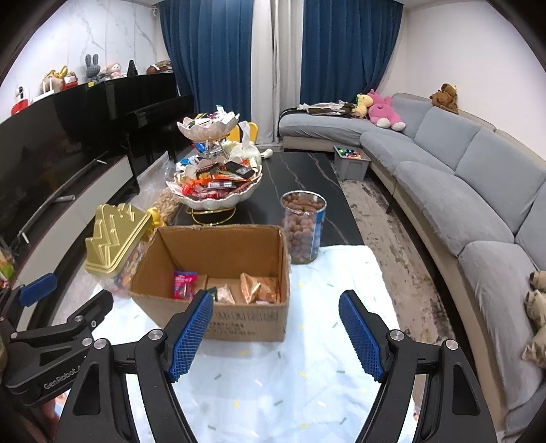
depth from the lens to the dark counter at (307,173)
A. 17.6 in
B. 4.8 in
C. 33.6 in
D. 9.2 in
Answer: C
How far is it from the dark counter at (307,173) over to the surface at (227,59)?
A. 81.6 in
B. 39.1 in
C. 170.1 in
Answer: A
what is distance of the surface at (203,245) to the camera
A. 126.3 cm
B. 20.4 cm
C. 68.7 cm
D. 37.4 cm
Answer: D
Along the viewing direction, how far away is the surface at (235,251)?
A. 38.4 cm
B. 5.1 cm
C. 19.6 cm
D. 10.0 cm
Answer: A
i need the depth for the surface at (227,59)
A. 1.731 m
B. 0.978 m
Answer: A
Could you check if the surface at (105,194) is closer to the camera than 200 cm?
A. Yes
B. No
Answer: A
